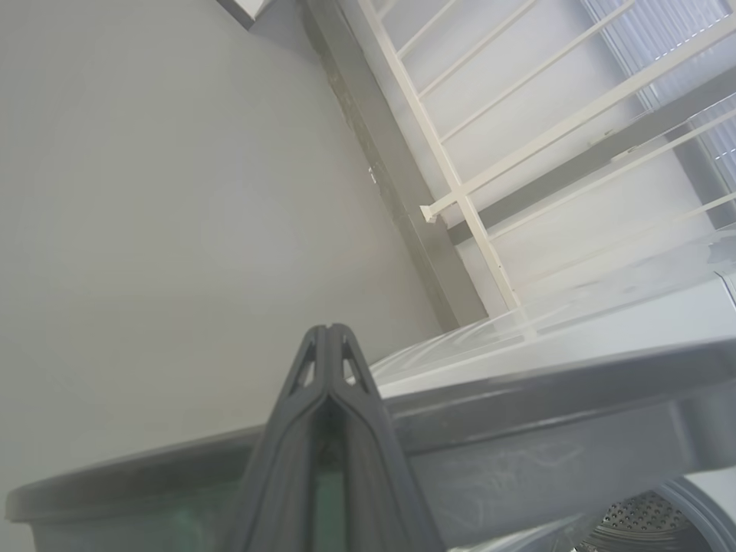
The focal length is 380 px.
Does the gap between the lens and pixel (277, 353) exceed 30 cm? (Y/N)

Y

Depth check: is pixel (117, 310) in front of pixel (249, 304) from the camera's point of view? (Y/N)

Y

What's the distance from my viewpoint to pixel (118, 445) (centimeters)?

50.5

